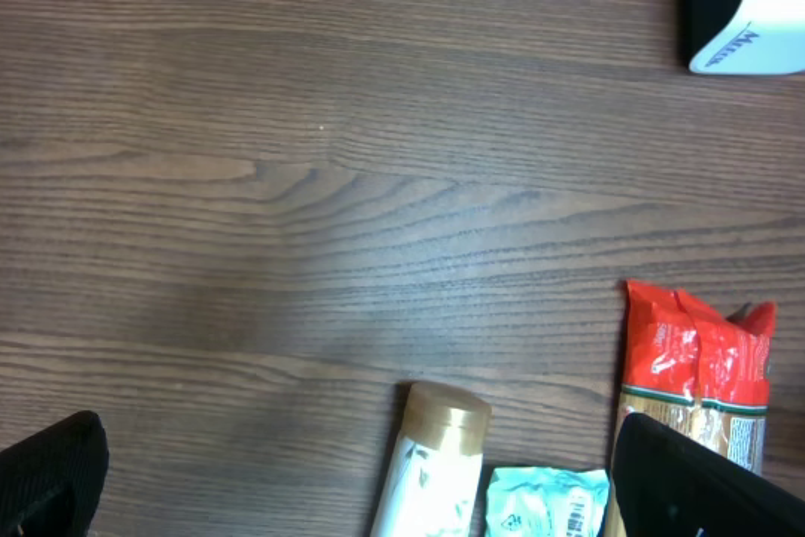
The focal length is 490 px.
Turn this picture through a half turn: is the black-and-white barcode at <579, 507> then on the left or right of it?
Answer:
left
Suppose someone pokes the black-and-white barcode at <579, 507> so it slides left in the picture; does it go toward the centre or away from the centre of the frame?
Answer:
toward the centre
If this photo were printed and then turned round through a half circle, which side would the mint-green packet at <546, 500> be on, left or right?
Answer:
left
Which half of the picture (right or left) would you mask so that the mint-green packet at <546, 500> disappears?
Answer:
right
